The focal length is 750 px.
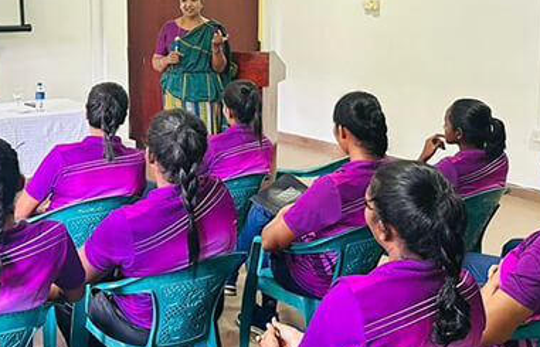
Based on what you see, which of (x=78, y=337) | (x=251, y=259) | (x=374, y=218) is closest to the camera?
(x=374, y=218)

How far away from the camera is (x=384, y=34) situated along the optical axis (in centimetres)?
696

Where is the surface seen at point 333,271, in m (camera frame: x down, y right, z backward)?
(0.33, 0.22, -2.58)

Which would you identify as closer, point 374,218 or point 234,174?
point 374,218

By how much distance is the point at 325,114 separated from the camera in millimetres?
7773

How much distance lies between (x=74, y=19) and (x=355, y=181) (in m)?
5.18

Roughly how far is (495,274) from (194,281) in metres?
0.84

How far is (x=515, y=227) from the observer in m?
5.13

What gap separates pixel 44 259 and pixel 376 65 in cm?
562

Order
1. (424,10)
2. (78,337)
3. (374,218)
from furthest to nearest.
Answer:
(424,10) → (78,337) → (374,218)

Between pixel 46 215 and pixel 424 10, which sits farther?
pixel 424 10

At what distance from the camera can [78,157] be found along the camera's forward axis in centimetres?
276

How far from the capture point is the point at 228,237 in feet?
7.55

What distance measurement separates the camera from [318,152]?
25.3 feet

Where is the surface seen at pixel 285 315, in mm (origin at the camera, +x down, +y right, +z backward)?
(671, 72, -3564)

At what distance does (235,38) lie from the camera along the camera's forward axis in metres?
8.18

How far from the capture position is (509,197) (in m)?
6.00

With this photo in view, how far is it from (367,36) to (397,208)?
5.82 metres

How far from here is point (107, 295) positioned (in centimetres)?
230

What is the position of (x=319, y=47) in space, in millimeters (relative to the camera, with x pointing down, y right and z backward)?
(-1307, 511, -7724)

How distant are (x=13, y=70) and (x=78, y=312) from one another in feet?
15.7

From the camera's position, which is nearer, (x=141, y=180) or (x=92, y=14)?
(x=141, y=180)

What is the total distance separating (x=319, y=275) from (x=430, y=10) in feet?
14.6
